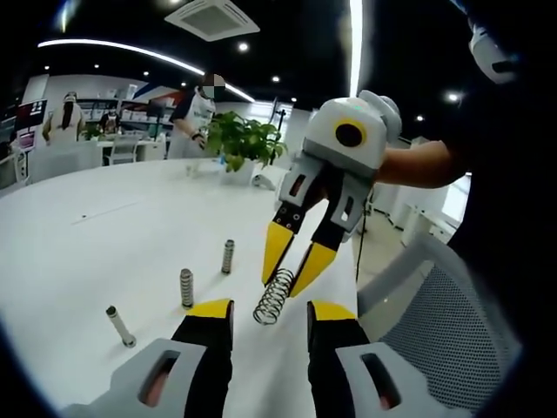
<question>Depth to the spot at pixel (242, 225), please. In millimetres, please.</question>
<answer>448</answer>
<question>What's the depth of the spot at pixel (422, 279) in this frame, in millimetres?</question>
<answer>199</answer>
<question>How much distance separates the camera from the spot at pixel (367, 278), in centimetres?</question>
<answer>174.1</answer>
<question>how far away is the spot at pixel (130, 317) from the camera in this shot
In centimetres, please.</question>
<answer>14.1</answer>
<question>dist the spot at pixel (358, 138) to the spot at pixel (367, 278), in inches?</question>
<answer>79.1</answer>
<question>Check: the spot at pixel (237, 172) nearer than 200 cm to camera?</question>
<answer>yes</answer>
